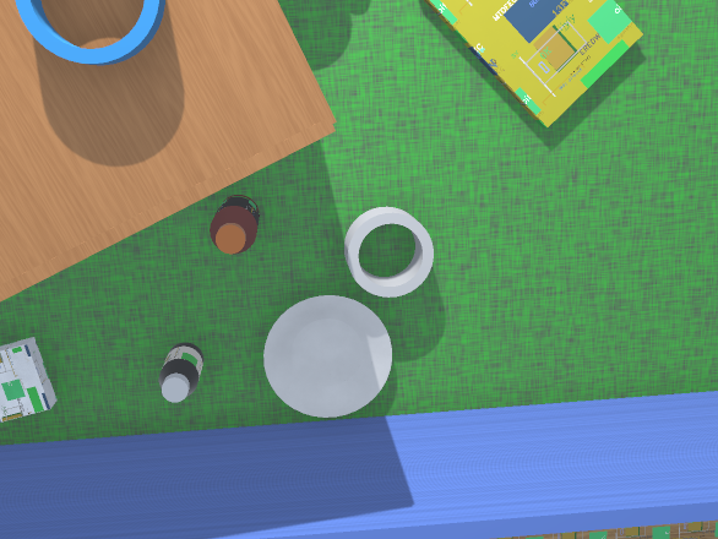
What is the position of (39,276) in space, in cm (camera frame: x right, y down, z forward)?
(-23.7, 0.5, 52.4)

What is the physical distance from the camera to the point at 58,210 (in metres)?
0.515

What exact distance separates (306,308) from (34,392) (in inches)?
13.68

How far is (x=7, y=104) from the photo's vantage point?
19.44 inches

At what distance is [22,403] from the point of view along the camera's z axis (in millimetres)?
868

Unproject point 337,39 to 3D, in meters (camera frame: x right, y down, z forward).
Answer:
(-0.025, -0.268, 0.837)

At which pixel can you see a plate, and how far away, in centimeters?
(327,355), 92.2 centimeters

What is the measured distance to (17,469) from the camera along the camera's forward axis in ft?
2.771

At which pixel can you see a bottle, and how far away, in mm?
(235,224), 726 mm

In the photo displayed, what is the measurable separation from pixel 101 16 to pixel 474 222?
0.541 metres

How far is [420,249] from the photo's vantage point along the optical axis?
86.9 centimetres

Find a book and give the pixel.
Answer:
(529, 10)

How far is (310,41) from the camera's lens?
0.833m

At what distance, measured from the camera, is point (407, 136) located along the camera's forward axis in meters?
0.872

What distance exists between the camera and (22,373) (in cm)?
85.9
